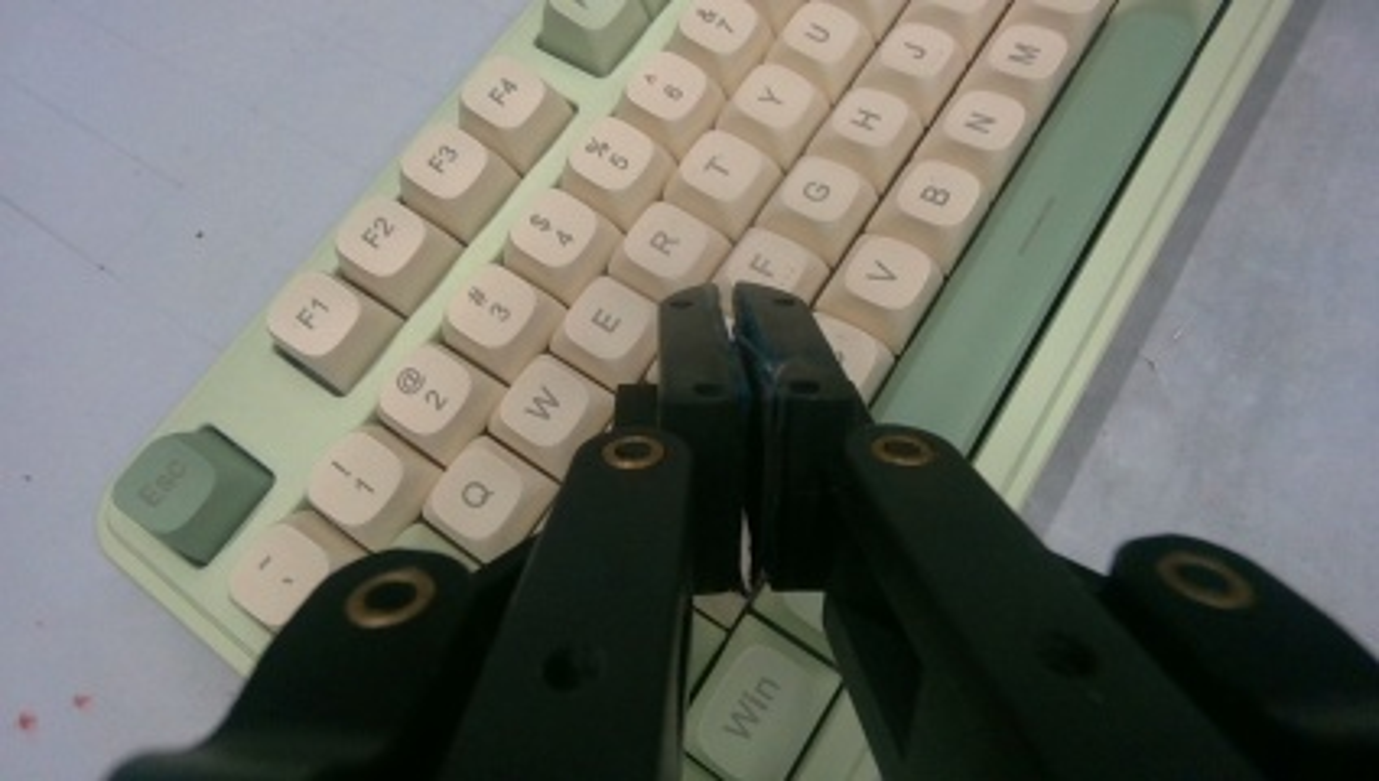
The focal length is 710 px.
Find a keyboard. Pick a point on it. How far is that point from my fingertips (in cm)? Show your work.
Where the fingertips would meet: pixel (721, 360), depth ≈ 10.8 cm
Keyboard: pixel (652, 245), depth ≈ 13.2 cm
Forward = object depth − fingertip depth = 13.2 − 10.8 = 2.4 cm
Right of the fingertips ≈ -1.2 cm
Down from the fingertips ≈ -2.2 cm
Distance = √(forward² + right² + down²) = √(2.4² + (-1.2)² + (-2.2)²) = 3.5 cm
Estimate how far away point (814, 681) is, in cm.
10.5
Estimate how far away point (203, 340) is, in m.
0.178
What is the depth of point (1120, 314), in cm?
12.7
